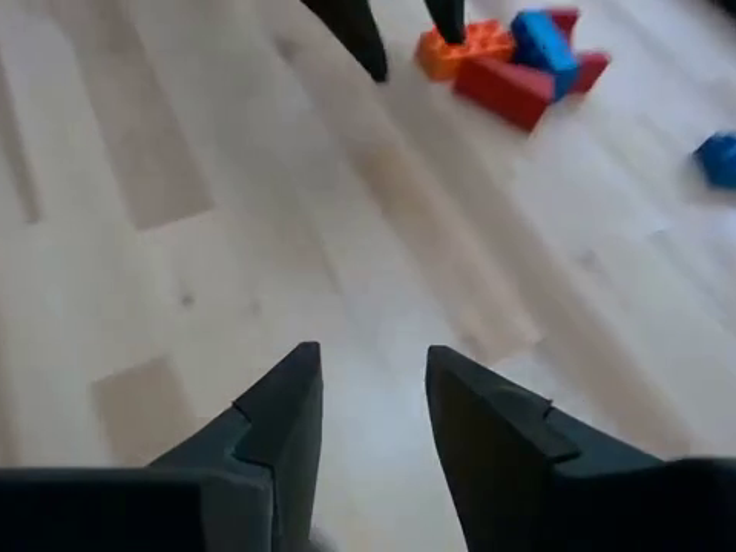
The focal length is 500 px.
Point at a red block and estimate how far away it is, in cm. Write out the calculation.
Pixel: (592, 60)
Edges: (587, 92), (593, 51)
Apparent size = sqrt((593 - 587)**2 + (92 - 51)**2) = 41 px
Actual size ~ 3.0 cm
Depth = focal length * actual size / apparent size = 500 * 3.0 / 41 = 36.6 cm
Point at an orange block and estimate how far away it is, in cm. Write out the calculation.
Pixel: (491, 43)
Edges: (419, 62), (509, 31)
Apparent size = sqrt((509 - 419)**2 + (62 - 31)**2) = 95 px
Actual size ~ 6.7 cm
Depth = focal length * actual size / apparent size = 500 * 6.7 / 95 = 35.3 cm
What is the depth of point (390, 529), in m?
0.21
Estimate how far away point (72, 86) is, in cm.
32.3
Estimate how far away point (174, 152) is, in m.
0.30
